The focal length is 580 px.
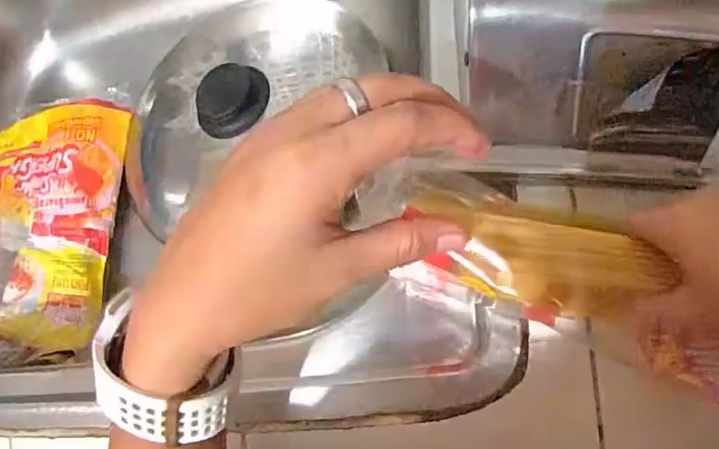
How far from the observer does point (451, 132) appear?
190mm

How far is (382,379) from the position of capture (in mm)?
306

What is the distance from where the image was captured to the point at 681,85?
0.855 ft

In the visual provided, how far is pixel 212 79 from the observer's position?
0.472m

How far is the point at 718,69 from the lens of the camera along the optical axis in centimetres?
25.2

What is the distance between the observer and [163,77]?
563mm

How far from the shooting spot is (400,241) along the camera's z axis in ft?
0.648
